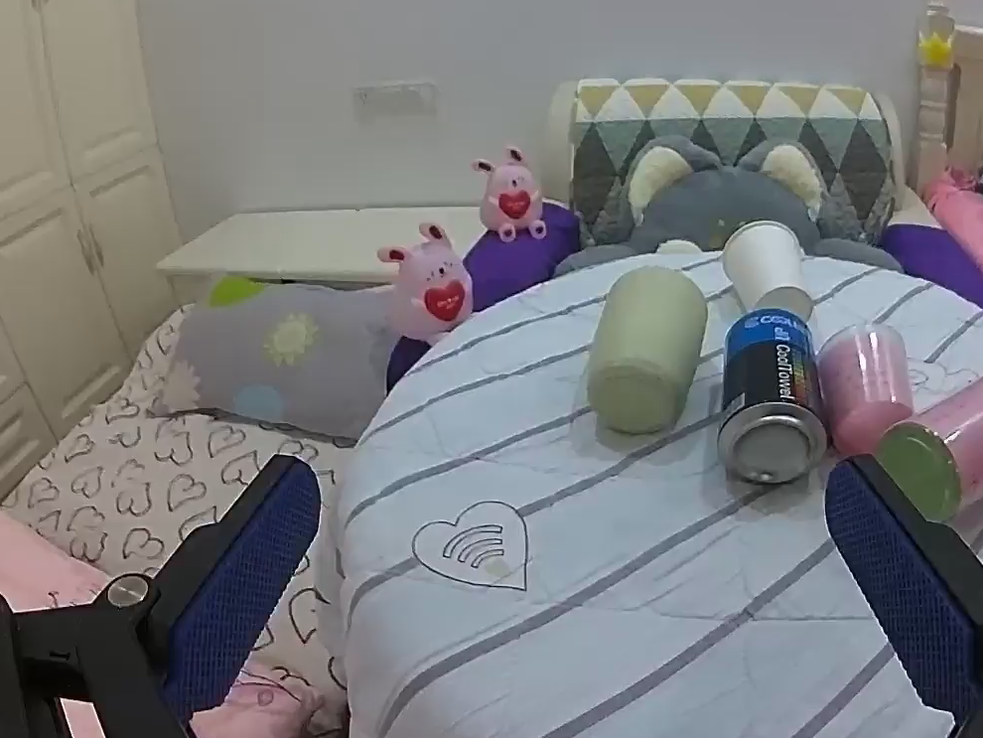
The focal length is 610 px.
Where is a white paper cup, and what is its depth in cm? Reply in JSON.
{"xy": [761, 259], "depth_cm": 49.5}
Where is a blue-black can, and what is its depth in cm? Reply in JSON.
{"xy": [772, 429], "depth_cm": 32.2}
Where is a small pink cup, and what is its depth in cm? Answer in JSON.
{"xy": [866, 384], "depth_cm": 34.0}
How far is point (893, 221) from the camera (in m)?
1.081
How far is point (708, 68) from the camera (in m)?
1.275
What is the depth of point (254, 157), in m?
1.629
